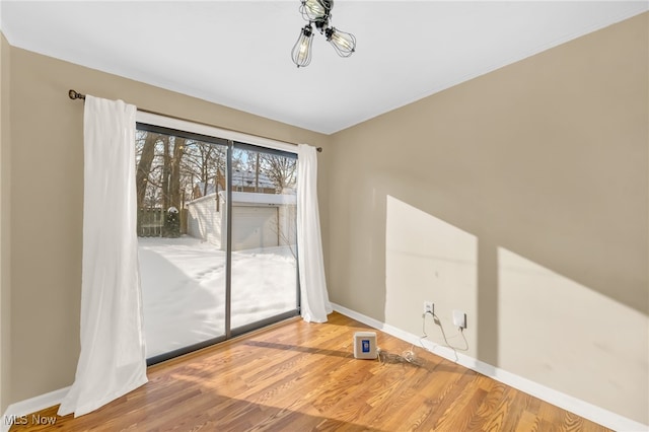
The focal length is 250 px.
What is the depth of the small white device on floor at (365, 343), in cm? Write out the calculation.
Endpoints: (365, 331), (365, 359)
Physical span ≈ 25.7 cm
Span in the image = 359 - 331 = 28 px
Depth = focal length × physical span / span in the image = 250 × 25.7 / 28 = 229.5 cm
